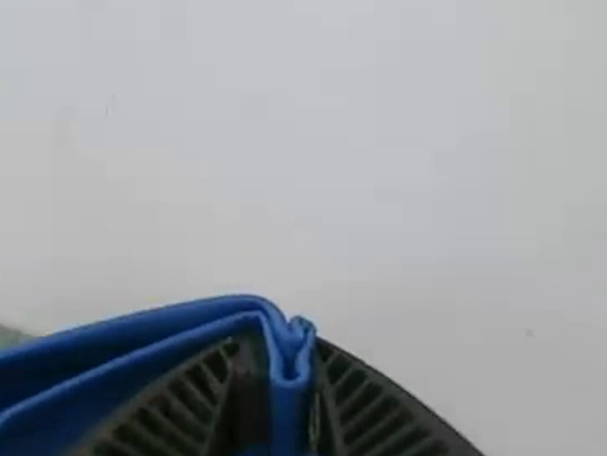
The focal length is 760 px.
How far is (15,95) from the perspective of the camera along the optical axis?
437 millimetres

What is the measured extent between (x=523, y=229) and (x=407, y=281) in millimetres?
72

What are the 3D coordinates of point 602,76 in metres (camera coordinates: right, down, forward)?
(0.139, -0.070, 0.352)

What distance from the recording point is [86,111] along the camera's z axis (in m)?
0.43

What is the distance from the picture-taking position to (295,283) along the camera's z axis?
457 millimetres

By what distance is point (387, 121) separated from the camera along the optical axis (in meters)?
0.39

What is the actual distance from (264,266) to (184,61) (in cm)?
13.0

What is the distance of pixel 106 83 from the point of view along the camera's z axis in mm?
421

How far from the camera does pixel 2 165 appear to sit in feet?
1.53

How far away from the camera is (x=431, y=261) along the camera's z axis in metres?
0.42

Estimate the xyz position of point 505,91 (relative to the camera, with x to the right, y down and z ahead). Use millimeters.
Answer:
(98, -66, 366)

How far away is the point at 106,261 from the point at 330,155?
172 mm

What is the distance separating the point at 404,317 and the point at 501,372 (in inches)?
2.55

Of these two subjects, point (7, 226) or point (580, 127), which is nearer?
point (580, 127)

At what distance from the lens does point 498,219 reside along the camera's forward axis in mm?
400

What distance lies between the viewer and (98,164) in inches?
17.71

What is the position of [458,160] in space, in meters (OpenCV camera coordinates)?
(0.079, -0.034, 0.389)

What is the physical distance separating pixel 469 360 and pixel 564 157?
13.7cm

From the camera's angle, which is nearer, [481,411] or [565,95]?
[565,95]

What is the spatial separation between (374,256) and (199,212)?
106 mm
